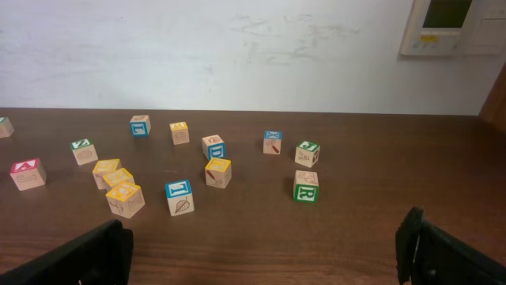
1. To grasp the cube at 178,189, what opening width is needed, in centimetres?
2.8
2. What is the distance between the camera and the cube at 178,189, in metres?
0.324
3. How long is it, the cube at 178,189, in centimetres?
4.1
